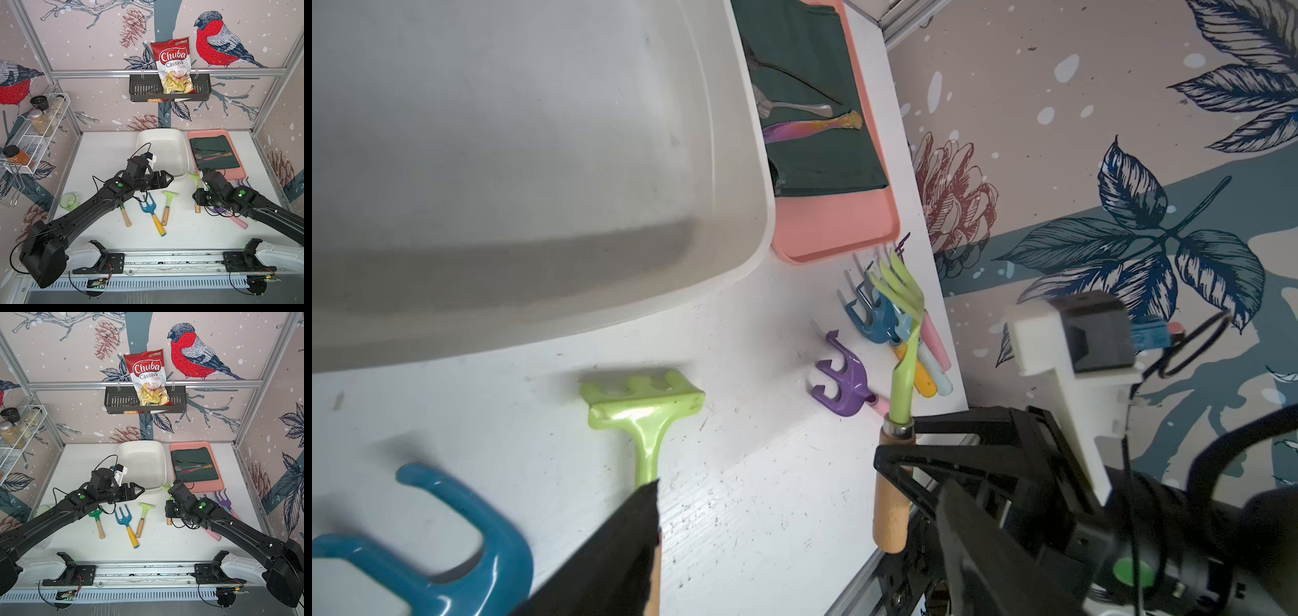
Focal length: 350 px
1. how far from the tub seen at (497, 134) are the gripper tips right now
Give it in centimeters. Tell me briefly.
That's about 26.6 centimeters.
